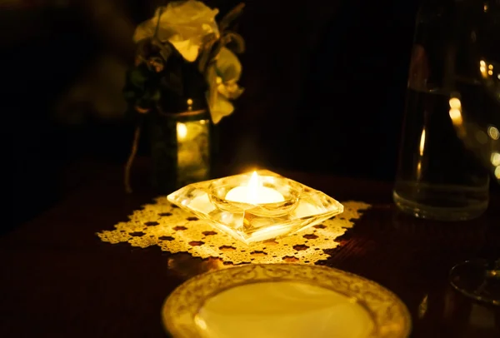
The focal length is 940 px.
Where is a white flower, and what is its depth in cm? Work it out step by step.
Pixel: (223, 84)
Edge pixels: (217, 122), (228, 49)
Span in pixels = √((228 − 217)² + (122 − 49)²) = 74 px
Physical span ≈ 5.8 cm
Distance = focal length × physical span / span in pixels = 940 × 5.8 / 74 = 73.7 cm
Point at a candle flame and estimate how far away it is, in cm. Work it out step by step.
Pixel: (253, 188)
Edge pixels: (252, 203), (255, 171)
Span in pixels = √((255 − 252)² + (203 − 171)²) = 32 px
Physical span ≈ 2.2 cm
Distance = focal length × physical span / span in pixels = 940 × 2.2 / 32 = 64.6 cm
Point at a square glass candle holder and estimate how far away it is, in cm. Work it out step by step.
Pixel: (256, 205)
Edge pixels: (167, 198), (342, 210)
Span in pixels = √((342 − 167)² + (210 − 198)²) = 175 px
Physical span ≈ 12.1 cm
Distance = focal length × physical span / span in pixels = 940 × 12.1 / 175 = 65.0 cm
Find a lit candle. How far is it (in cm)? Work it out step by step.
Pixel: (254, 193)
Edge pixels: (227, 192), (282, 196)
Span in pixels = √((282 − 227)² + (196 − 192)²) = 55 px
Physical span ≈ 3.8 cm
Distance = focal length × physical span / span in pixels = 940 × 3.8 / 55 = 64.9 cm
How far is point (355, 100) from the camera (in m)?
0.91
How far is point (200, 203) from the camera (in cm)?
66.1
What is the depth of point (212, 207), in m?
0.65
